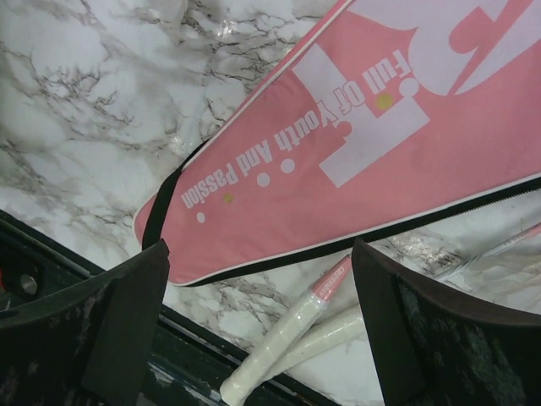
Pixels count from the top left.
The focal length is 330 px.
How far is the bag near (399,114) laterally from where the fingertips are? 98 mm right
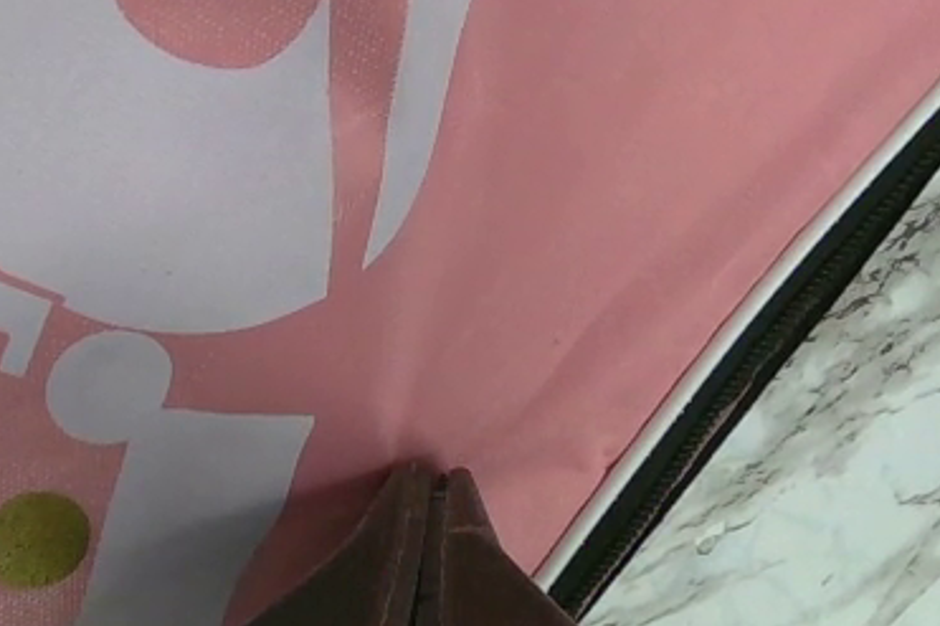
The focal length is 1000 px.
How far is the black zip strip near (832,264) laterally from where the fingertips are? 69 mm right
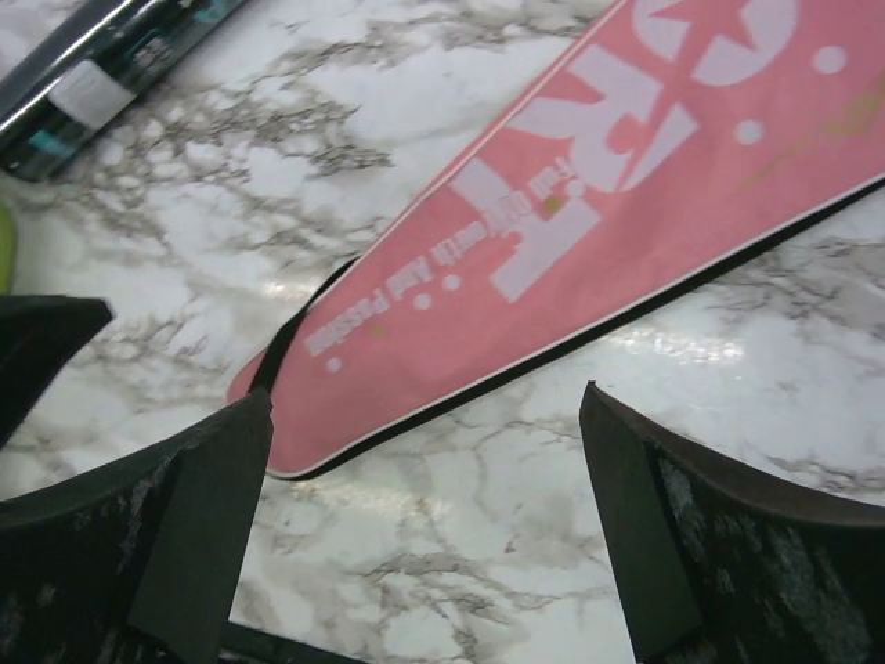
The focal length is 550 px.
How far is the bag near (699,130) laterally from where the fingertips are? 173 mm right
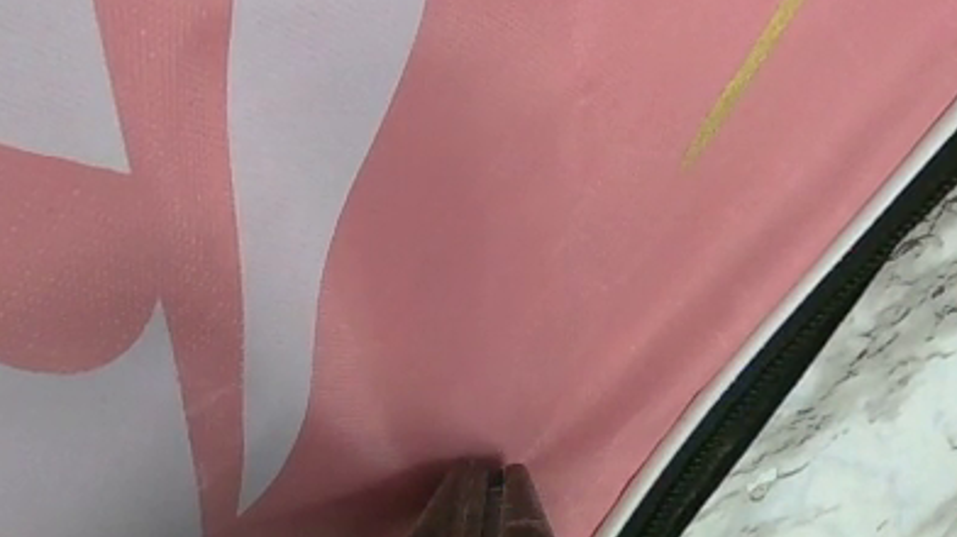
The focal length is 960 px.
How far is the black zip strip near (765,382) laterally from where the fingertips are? 47 mm right
